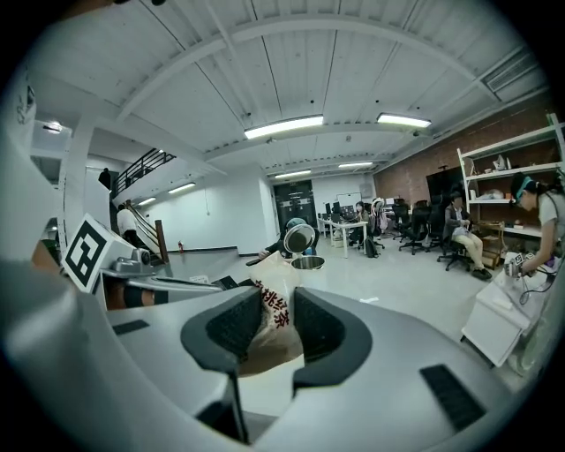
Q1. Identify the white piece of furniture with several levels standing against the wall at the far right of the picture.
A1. It is a white shelving unit.

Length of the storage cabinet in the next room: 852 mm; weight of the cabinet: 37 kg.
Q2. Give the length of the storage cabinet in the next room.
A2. 852 mm

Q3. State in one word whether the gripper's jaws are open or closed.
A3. Open

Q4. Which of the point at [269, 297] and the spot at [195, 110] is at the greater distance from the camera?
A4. the spot at [195, 110]

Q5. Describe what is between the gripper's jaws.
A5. A pale beige bag with dark red printed characters is between the jaws.

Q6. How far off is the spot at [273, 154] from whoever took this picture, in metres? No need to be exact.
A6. 3.5 m

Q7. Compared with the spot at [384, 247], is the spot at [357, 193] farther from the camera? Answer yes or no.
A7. yes

